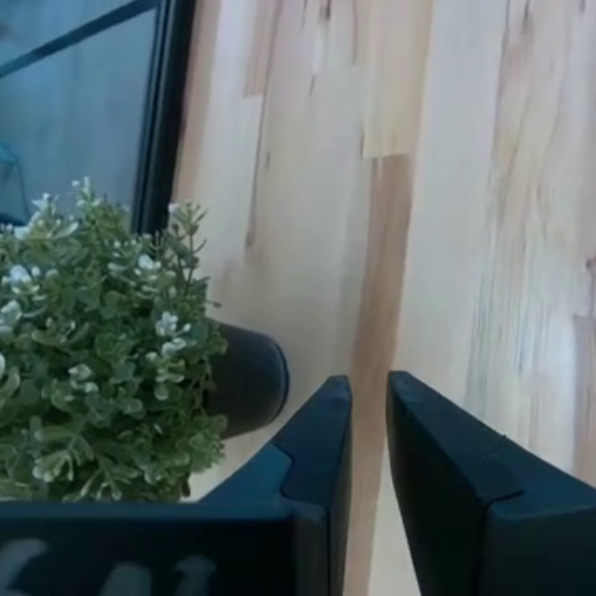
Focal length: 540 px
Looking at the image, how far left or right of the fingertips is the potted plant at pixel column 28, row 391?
Estimate: 11.5 centimeters left.
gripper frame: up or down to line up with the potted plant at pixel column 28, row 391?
Move the gripper down.
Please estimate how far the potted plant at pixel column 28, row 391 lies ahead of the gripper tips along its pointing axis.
7.6 centimeters or so.
